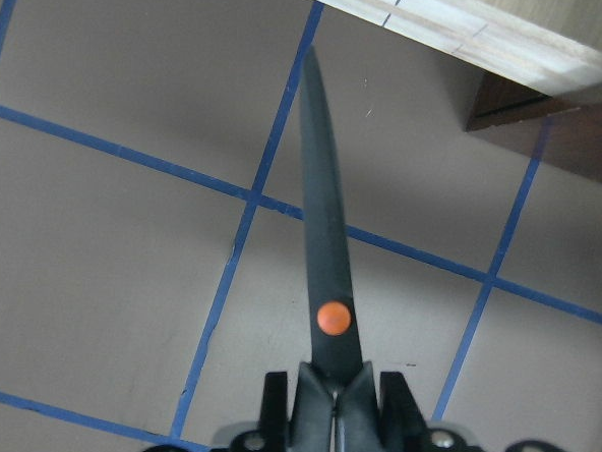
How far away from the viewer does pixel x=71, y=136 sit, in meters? It's about 0.400 m away.
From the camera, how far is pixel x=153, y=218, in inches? Approximately 16.3 in.
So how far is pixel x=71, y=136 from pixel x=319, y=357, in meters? 0.344 m or so.
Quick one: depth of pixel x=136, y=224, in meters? It's 0.414 m away.
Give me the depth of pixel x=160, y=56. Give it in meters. 0.401 m.
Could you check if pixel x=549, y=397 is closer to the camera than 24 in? yes
